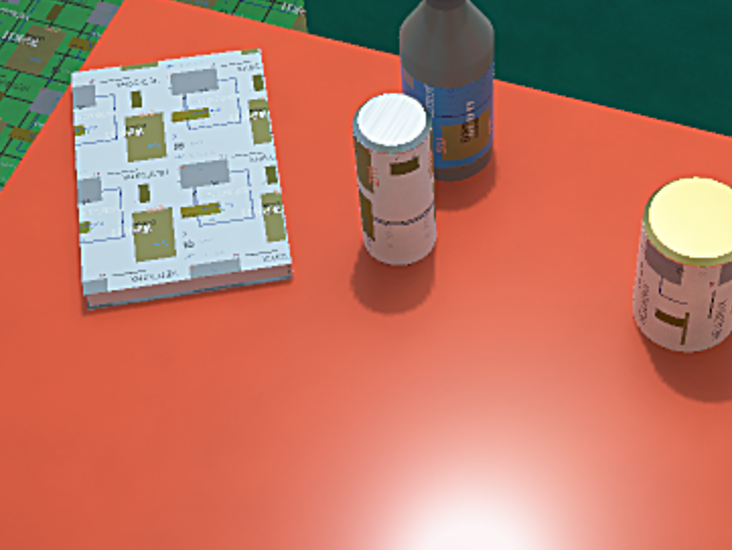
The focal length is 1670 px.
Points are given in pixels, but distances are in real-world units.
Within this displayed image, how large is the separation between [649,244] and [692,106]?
2.270 ft

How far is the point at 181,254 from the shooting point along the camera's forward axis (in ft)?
3.939

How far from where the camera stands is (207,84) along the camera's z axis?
4.243 feet

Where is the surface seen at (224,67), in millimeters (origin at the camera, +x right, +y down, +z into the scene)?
(-109, -160, 1302)

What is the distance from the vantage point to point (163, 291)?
119.9 cm

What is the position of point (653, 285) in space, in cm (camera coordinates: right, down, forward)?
(19.1, 0.7, 110.2)

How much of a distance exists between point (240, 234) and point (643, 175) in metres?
0.302

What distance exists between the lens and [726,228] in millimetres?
1073

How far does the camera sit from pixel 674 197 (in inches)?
42.90

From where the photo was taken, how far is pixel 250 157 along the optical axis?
49.17 inches

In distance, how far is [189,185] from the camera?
123.6 cm

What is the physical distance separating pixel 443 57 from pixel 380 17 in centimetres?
67.0

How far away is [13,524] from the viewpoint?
3.630 feet

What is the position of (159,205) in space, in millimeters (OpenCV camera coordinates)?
(-148, -50, 1227)

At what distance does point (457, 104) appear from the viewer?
1178mm
